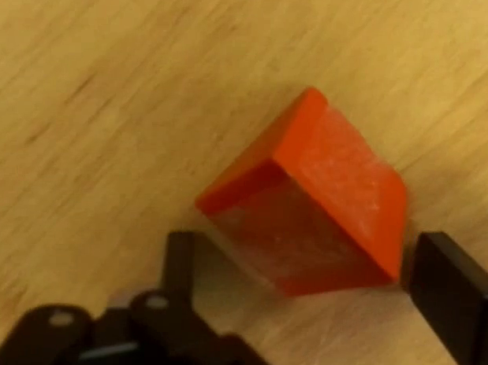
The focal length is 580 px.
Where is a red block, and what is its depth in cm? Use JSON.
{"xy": [303, 203], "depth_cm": 11.8}
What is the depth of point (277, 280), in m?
0.147
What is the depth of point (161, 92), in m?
0.157
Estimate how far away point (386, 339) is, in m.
0.172
